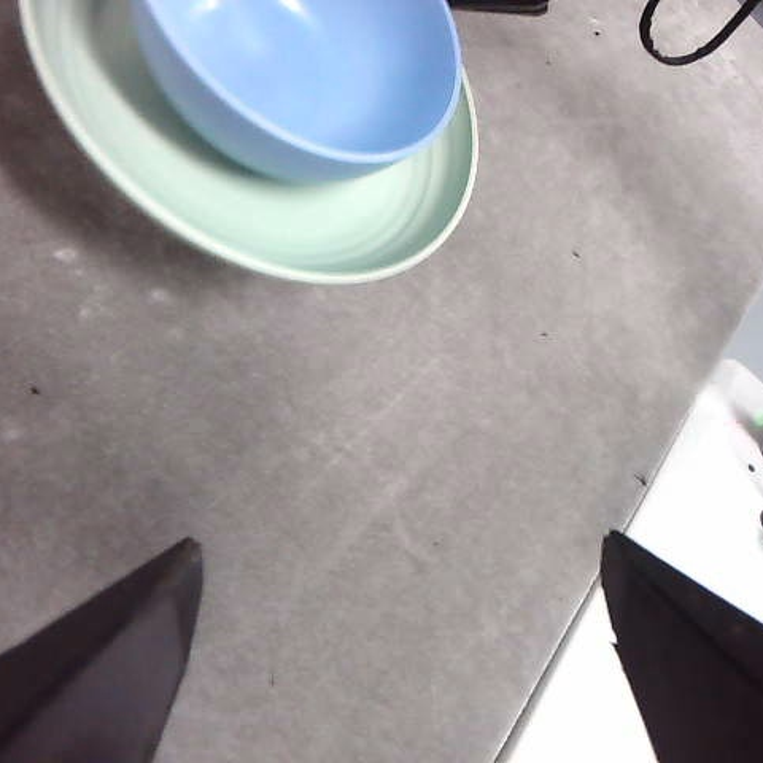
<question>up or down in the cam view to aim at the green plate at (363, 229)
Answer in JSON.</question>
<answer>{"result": "up"}</answer>
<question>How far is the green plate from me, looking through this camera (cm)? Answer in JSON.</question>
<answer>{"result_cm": 38.0}</answer>
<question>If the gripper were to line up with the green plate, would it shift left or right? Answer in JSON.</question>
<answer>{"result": "left"}</answer>
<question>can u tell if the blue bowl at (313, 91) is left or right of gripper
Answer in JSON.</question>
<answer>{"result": "left"}</answer>
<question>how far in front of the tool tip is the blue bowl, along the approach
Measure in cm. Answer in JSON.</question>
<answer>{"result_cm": 30.9}</answer>
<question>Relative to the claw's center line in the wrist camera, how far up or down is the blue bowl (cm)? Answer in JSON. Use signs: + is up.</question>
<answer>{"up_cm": 8.1}</answer>
